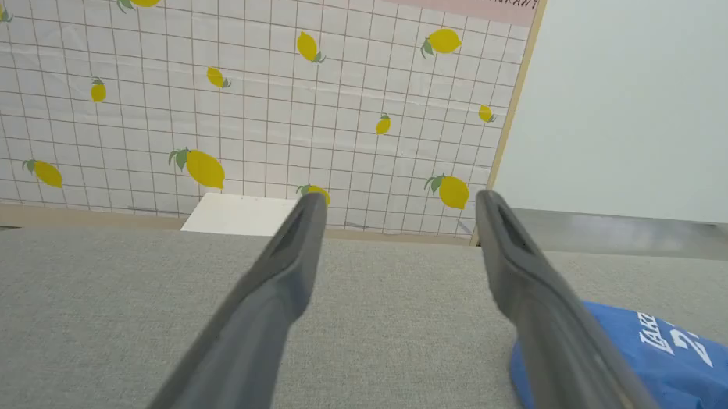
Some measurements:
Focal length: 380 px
<question>Calculate the distance from pixel <475, 126> to pixel <354, 125>. (Unit: centimetres) No need to be exact.</question>
<answer>28</answer>
<question>Guess how far pixel <400, 389> is from the lens. (Unit: centimetres) No need to be exact.</question>
<answer>27</answer>
<question>Depth of pixel <79, 205> from the viewer (centimetres)? No need to be exact.</question>
<answer>92</answer>
<question>need distance pixel <76, 369> to pixel <400, 389>
(Unit: centimetres) No need to be exact.</question>
<answer>21</answer>
<question>Pixel <76, 369> or pixel <475, 126>, which one's closer?</question>
<answer>pixel <76, 369></answer>
<question>What's the distance to pixel <250, 61> from the camera position (centimetres)? No need to be exact.</question>
<answer>78</answer>
<question>What distance separates pixel <354, 125> from the camera (centimetres)? No need to be exact.</question>
<answer>86</answer>
